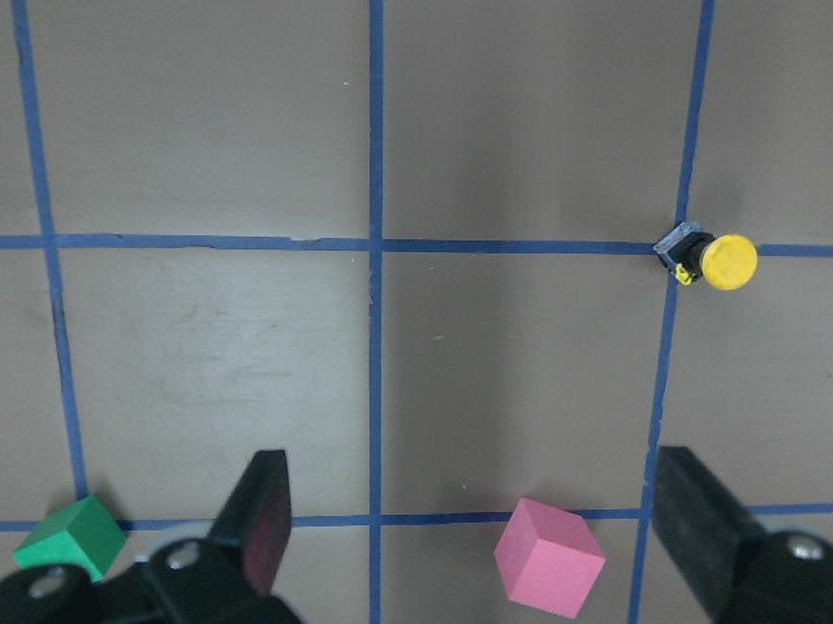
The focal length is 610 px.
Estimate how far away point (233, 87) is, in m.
0.43
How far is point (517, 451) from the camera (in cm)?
52.0
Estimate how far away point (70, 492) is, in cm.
49.8
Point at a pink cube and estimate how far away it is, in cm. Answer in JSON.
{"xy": [551, 572], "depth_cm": 47.7}
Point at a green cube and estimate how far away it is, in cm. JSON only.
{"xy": [72, 540], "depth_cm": 46.0}
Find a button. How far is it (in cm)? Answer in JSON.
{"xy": [711, 256], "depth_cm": 41.3}
